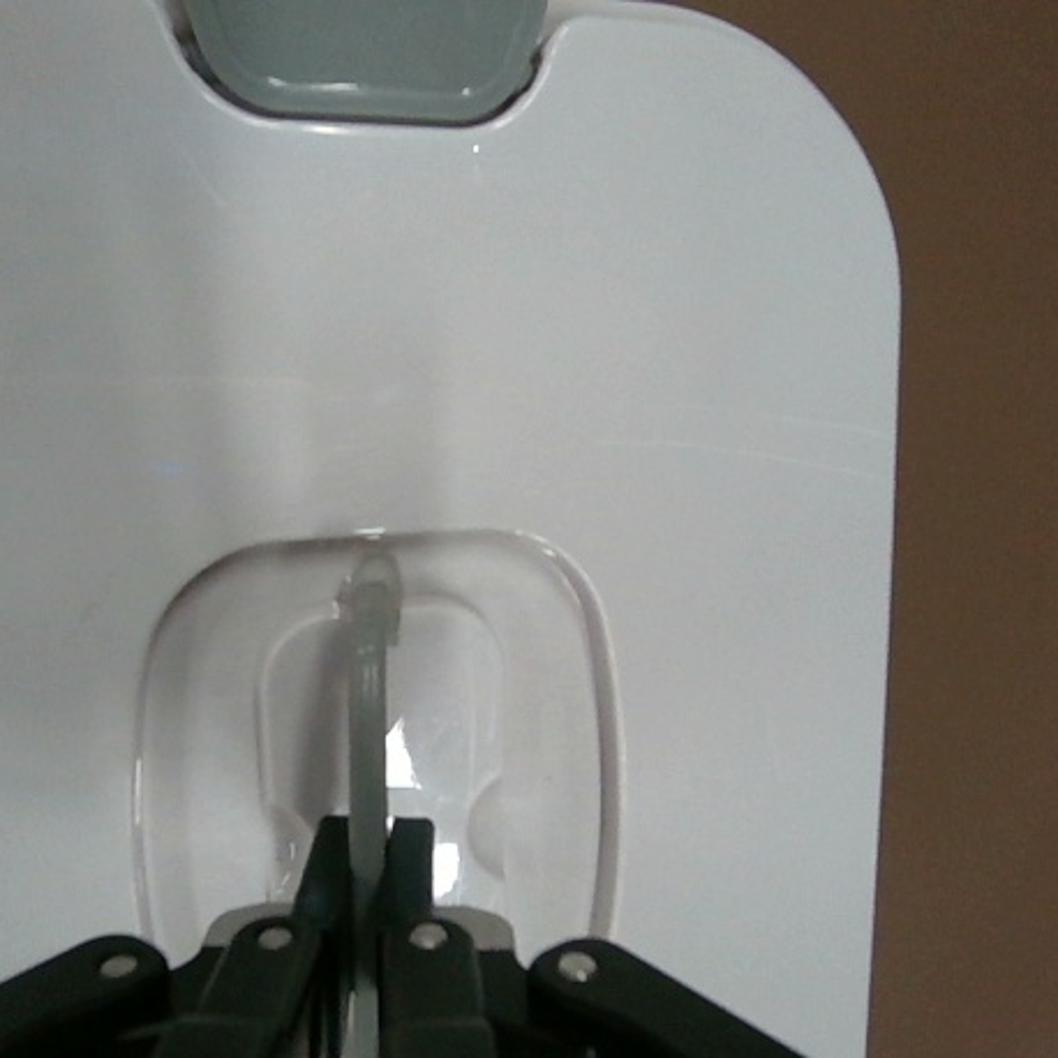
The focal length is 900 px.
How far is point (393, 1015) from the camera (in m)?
0.097
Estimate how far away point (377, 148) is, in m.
0.171
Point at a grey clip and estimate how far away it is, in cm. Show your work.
Location: (356, 54)
Opposite edges: (195, 63), (534, 63)
Apparent size = 534 - 195 = 339 px
Real size ≈ 6.4 cm
Distance = focal length × real size / apparent size = 900 × 6.4 / 339 = 17.0 cm
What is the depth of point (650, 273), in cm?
18.6
